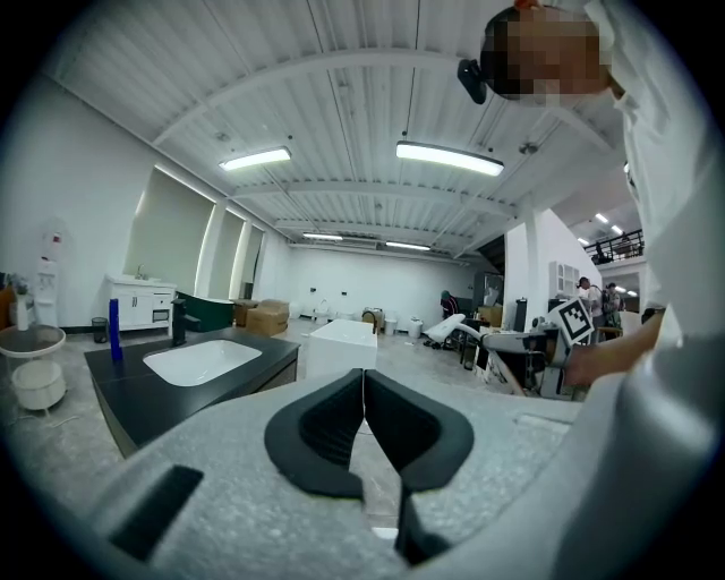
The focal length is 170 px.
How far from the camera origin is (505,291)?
2864 millimetres

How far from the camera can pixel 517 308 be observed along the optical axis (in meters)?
2.529

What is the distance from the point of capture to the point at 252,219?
13.246 feet

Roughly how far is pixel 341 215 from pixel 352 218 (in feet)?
0.952

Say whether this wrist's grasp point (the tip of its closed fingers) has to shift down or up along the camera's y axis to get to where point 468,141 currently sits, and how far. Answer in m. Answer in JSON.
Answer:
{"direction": "up", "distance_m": 1.750}

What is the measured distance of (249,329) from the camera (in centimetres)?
317.0

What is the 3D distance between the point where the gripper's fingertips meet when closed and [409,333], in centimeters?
537.2

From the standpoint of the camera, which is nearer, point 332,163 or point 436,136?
point 436,136

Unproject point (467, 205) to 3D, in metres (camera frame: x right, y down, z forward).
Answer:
(1.741, -1.356, 2.457)

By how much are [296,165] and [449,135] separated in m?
2.257

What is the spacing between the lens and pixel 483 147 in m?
1.464

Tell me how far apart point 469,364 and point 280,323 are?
13.089 ft

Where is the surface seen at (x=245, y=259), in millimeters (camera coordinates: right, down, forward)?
(-3286, -740, 4205)

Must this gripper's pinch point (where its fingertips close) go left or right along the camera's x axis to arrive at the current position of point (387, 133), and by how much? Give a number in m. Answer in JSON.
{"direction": "right", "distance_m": 0.283}

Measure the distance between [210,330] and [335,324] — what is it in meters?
2.444

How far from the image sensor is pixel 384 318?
5.096 metres

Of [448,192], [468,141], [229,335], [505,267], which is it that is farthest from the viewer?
[505,267]

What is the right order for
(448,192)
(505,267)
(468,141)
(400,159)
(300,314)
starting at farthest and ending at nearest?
1. (300,314)
2. (505,267)
3. (448,192)
4. (400,159)
5. (468,141)

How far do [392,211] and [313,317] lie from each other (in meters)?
3.931

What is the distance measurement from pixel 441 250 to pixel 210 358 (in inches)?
207.93

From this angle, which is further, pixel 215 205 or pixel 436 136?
pixel 215 205

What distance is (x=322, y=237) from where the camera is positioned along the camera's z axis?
4.802 m

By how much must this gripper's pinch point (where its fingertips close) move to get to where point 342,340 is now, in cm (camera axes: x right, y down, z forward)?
(-23.4, 54.2, 172.1)

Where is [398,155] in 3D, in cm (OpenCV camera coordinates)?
(38.4, -143.7, 159.5)

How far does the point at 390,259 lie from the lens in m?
5.159

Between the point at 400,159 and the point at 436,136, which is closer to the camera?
the point at 436,136

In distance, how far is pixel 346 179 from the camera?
2.642 m
